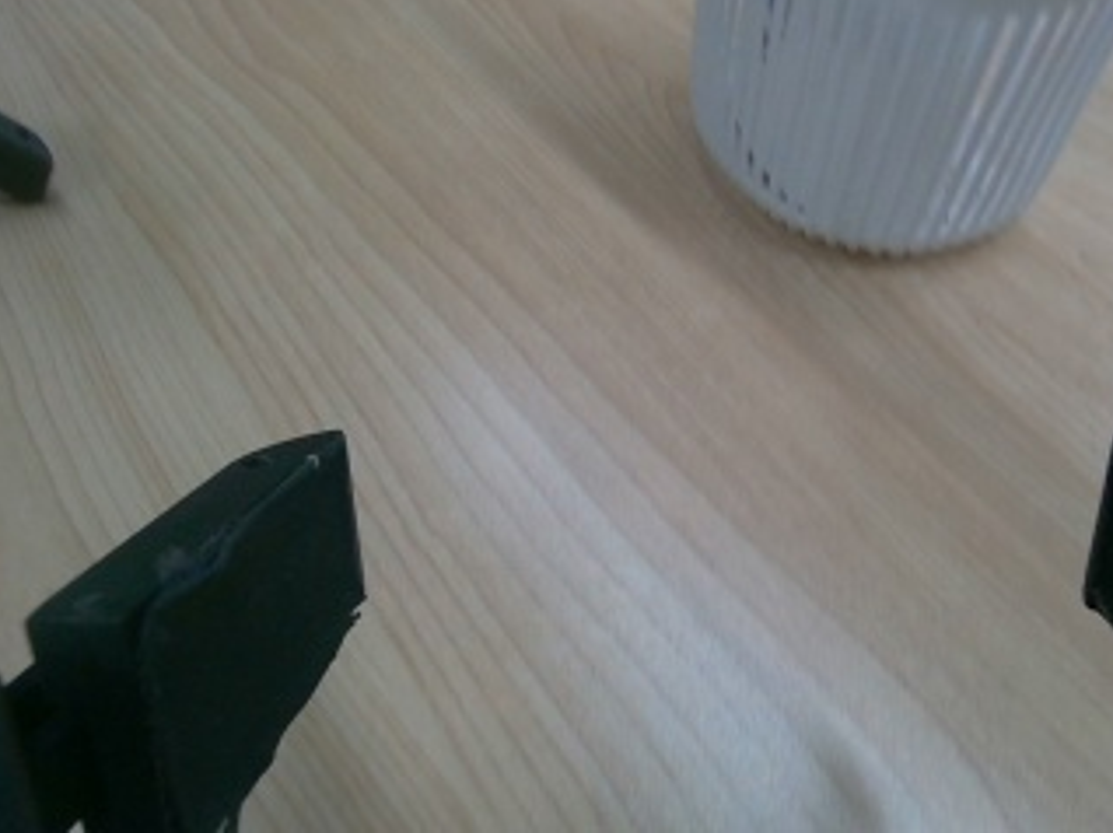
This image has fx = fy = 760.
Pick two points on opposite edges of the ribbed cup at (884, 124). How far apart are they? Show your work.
Actual span ≈ 10.8 cm
Edges: (698, 124), (1072, 124)
Span in pixels = 1072 - 698 = 374 px
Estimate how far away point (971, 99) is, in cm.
18.7
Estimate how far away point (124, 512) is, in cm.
18.1
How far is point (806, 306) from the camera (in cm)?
22.3
